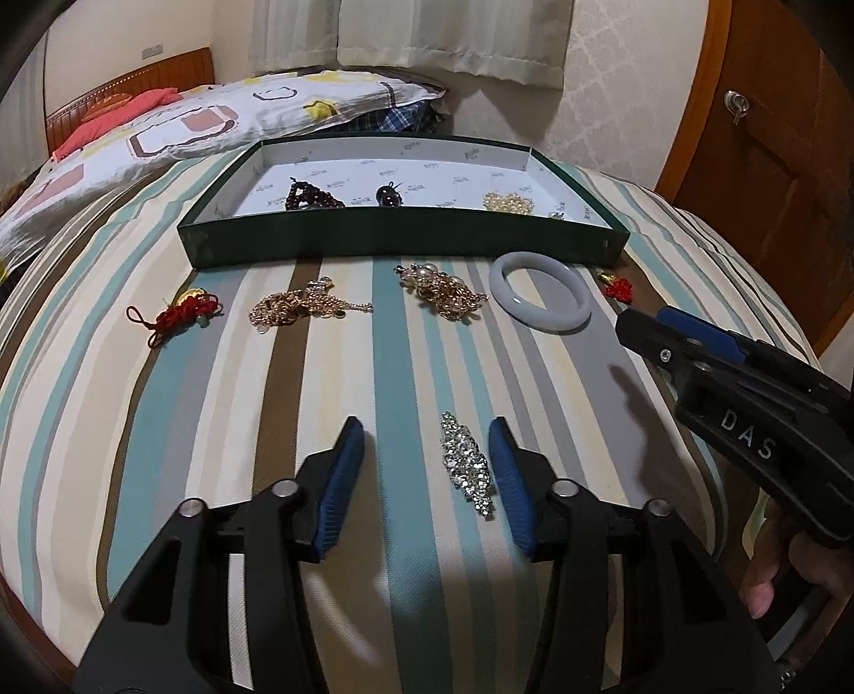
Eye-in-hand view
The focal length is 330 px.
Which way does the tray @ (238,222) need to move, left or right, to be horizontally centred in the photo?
Right.
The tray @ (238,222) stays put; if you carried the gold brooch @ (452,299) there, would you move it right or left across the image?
Left.
